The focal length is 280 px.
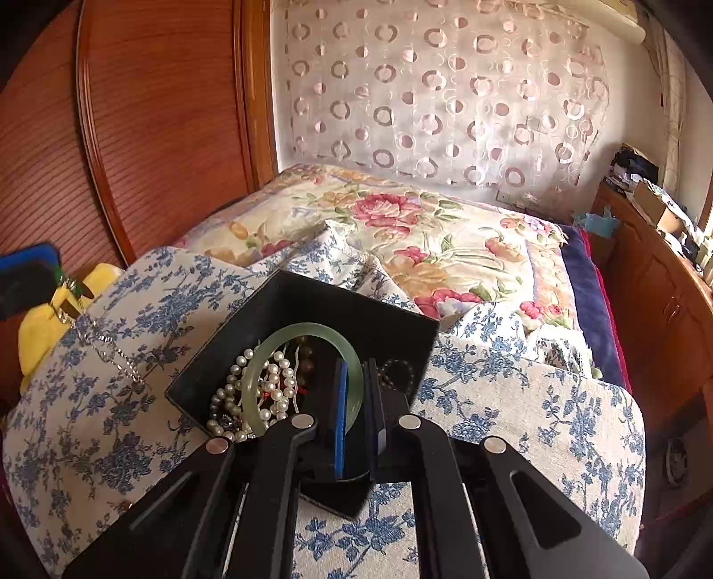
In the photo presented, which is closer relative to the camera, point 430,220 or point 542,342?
point 542,342

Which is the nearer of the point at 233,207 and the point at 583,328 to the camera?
the point at 583,328

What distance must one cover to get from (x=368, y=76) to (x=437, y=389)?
6.479 ft

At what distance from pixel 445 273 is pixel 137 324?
0.714m

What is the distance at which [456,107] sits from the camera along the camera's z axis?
1358 mm

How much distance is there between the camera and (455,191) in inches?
69.57

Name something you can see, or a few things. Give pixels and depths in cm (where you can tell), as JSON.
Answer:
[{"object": "pale green jade bangle", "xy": [285, 339]}, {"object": "square black open-topped jewellery box", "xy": [357, 311], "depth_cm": 19.0}, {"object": "blue-flowered white cloth", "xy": [535, 401], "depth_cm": 17.9}, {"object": "rose-patterned quilt", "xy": [401, 222], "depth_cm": 95.2}, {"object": "white pearl strand", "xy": [232, 401]}]

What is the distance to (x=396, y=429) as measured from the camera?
0.251 feet

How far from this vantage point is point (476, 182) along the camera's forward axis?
1.658 m

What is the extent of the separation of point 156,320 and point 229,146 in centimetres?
104.2

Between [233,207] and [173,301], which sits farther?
[233,207]

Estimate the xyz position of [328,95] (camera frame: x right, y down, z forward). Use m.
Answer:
(-0.193, -1.470, 1.563)

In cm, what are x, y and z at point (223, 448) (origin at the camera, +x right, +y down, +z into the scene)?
(-3.8, 4.2, 6.4)

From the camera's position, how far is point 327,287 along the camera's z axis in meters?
0.191

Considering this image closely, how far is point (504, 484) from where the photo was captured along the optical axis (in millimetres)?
50

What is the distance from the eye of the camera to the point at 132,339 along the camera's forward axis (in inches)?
8.74

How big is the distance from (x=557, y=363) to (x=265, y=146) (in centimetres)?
225.0

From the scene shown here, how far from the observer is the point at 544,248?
2.854 ft
